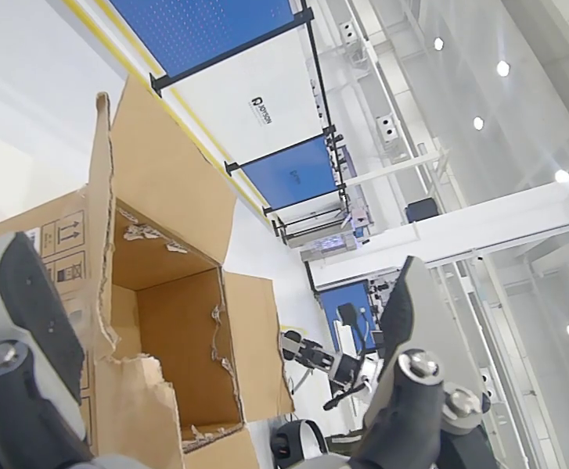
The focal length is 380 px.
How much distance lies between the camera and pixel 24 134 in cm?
123.2

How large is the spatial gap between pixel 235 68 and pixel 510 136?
662.6 centimetres

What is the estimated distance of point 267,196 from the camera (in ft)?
14.670

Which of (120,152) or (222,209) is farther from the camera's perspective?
(222,209)

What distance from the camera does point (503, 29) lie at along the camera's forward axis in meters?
7.492

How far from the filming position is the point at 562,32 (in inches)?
252.39

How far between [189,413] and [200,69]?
2.419 m

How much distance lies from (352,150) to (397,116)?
1146 mm

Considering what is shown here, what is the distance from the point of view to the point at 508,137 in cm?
749.9

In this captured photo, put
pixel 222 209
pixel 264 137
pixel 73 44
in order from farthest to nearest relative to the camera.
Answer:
pixel 264 137
pixel 73 44
pixel 222 209

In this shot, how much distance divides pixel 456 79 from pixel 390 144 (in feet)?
6.239

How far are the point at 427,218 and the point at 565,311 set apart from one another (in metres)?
3.376

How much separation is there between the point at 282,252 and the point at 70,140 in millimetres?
4137

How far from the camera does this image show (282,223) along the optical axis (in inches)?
209.66

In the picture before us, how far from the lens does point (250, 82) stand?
107.22 inches

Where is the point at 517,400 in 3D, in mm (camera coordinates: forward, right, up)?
(7482, 4348, -3130)

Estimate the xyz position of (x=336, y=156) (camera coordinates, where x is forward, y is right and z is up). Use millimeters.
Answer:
(4010, 521, 801)

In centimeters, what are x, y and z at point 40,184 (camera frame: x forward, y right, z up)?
(45.5, -32.6, 6.9)

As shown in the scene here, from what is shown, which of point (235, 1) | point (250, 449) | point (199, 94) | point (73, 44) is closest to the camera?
point (250, 449)

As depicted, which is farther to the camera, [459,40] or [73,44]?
[459,40]

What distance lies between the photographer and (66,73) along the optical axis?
1.602 metres

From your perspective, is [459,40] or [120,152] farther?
[459,40]

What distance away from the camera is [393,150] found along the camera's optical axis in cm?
805.8
